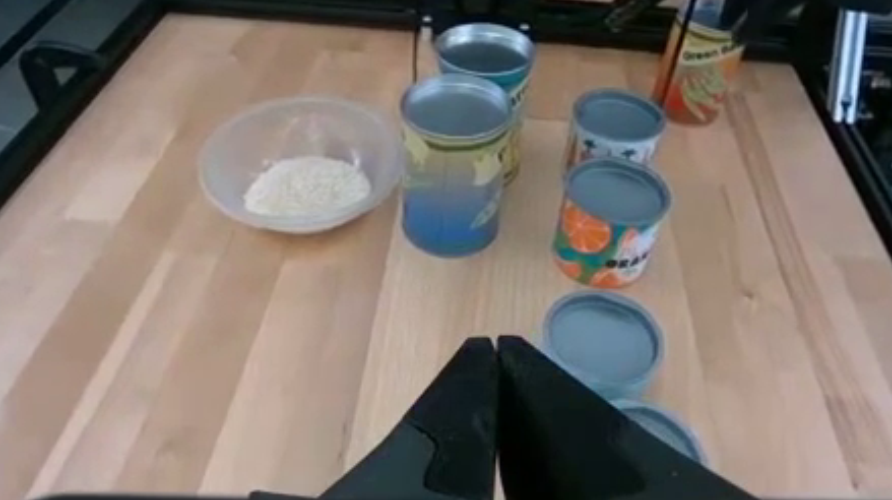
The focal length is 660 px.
Q1. Imagine a barrier running down the right edge of the frame. Which would be nearer to it sideways, the silver-topped can @ 484,49 or the orange-labelled can @ 699,64?
(1) the orange-labelled can
(2) the silver-topped can
A1. 1

Q2. Shifting my gaze from the orange-labelled can @ 699,64 to the silver-topped can @ 484,49 in this shot, do my eyes move left or right?
(1) right
(2) left
A2. 2

